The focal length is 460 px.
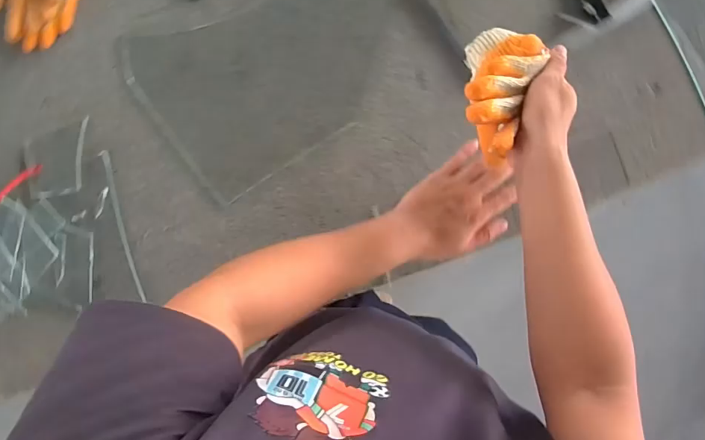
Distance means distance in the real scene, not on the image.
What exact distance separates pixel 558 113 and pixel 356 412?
0.32m

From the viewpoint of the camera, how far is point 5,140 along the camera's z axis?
0.52m

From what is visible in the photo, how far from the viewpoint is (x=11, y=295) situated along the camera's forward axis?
53.9 cm

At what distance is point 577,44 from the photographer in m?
0.56

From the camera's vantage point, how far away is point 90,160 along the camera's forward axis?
1.779 feet

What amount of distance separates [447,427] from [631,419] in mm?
157

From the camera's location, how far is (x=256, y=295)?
1.245 ft

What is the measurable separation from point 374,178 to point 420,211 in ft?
0.31

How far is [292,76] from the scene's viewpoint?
0.55 metres

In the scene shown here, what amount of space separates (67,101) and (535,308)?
621 millimetres

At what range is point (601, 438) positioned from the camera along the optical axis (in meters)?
0.28

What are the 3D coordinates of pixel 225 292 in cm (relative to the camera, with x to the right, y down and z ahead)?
(-10.5, 6.0, 36.8)

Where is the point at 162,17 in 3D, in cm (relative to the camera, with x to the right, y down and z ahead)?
(-24.6, -26.8, 52.5)

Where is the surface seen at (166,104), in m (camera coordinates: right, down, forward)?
(-0.237, -0.150, 0.544)

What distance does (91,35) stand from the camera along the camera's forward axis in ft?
1.70

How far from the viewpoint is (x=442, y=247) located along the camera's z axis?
1.673ft
